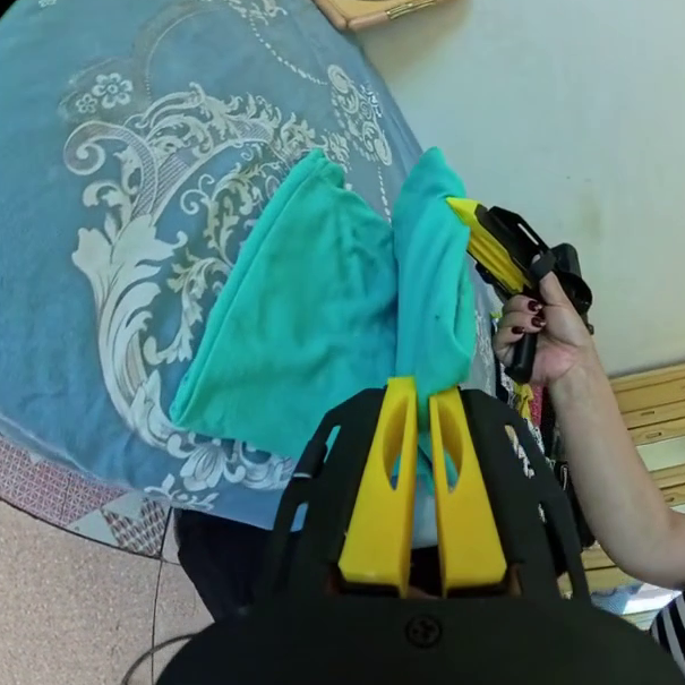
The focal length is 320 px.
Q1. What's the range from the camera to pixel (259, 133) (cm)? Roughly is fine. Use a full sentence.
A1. The photo places pixel (259, 133) at a depth of 38 centimeters.

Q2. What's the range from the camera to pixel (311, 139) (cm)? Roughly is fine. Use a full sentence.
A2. The photo places pixel (311, 139) at a depth of 48 centimeters.

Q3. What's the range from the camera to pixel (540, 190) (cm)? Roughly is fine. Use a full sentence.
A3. The photo places pixel (540, 190) at a depth of 106 centimeters.

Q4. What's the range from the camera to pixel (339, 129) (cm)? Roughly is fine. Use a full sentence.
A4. The photo places pixel (339, 129) at a depth of 57 centimeters.

